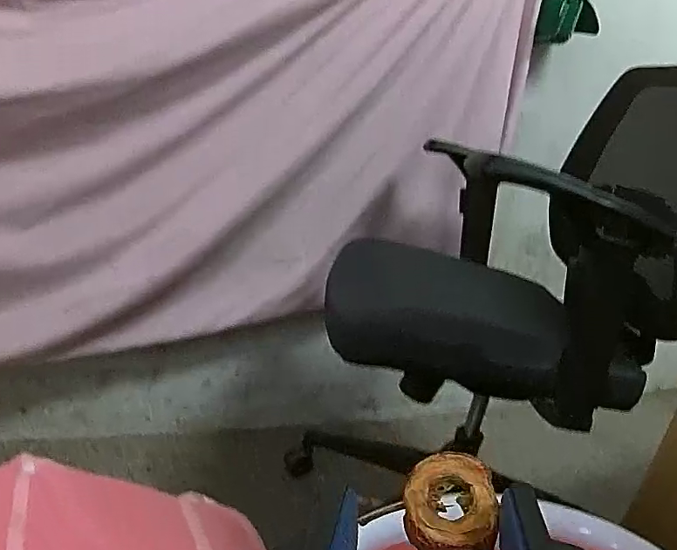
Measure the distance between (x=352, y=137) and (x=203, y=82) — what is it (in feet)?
1.005

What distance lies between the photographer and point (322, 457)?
3.646 feet

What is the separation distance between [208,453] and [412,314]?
0.689 m

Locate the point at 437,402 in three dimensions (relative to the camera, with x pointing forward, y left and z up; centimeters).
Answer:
(137.9, -26.2, -33.8)

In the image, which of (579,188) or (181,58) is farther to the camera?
(181,58)

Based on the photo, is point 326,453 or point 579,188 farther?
point 326,453

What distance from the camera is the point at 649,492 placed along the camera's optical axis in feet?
2.154

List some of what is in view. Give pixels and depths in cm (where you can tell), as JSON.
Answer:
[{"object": "black office chair", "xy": [550, 281]}, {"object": "brown ring-shaped scrap", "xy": [449, 510]}, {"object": "pink sheet", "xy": [113, 81], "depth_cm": 81.3}]

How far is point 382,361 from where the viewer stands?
0.601 meters

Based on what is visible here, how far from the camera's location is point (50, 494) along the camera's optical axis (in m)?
0.251

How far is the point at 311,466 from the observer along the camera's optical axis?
3.491ft

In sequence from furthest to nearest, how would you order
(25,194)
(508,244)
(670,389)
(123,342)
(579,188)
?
(670,389) > (508,244) > (123,342) > (25,194) > (579,188)

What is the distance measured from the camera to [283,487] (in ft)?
3.341

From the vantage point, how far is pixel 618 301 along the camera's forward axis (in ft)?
1.623

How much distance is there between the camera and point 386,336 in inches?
23.50

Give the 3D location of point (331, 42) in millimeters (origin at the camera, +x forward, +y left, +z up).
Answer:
(959, 27, 447)

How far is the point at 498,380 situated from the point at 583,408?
10.2 cm

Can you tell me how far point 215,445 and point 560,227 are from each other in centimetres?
85.1
